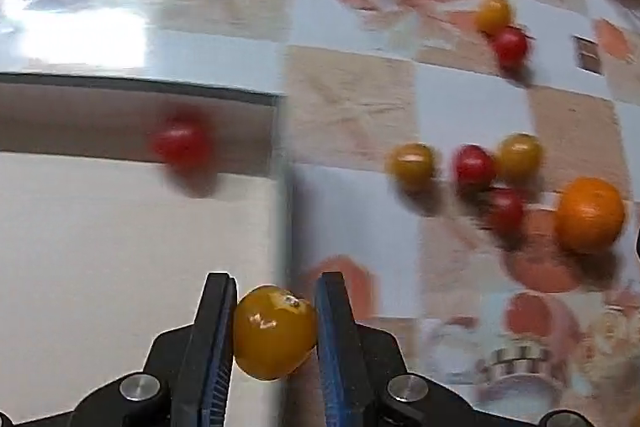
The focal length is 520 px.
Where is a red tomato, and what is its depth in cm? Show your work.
Pixel: (184, 146)
Endpoints: (164, 124), (208, 163)
Size in pixels = √((208 - 164)² + (163 - 124)²) = 59 px
Real size ≈ 2.4 cm
Depth = focal length × real size / size in pixels = 520 × 2.4 / 59 = 21.2 cm
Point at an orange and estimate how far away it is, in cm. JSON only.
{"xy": [590, 211], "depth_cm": 20.1}
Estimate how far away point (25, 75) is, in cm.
19.5
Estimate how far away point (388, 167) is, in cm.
23.1
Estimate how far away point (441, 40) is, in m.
0.264
